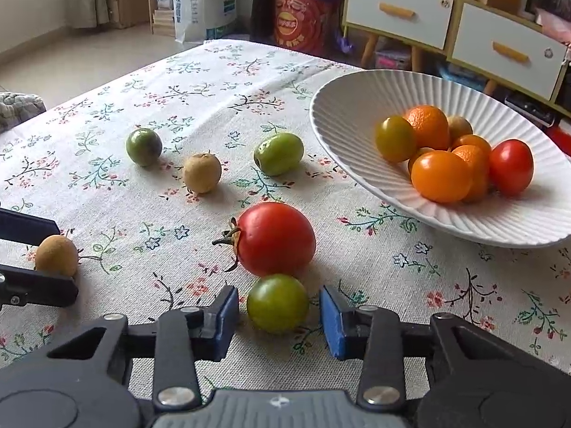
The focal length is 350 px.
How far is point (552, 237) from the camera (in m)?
0.14
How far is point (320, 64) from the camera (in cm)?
39.2
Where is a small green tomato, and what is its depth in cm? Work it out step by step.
Position in the image: (278, 303)
Opposite edges: (247, 311), (308, 296)
Apparent size = sqrt((308 - 247)**2 + (311 - 296)**2) = 63 px
True size ~ 2.7 cm
Distance = focal length * true size / apparent size = 350 * 2.7 / 63 = 15.0 cm
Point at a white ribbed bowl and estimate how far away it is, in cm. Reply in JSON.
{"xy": [529, 214], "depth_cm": 17.9}
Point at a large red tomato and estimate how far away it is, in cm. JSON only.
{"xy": [277, 238], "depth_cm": 15.9}
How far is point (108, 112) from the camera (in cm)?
30.6
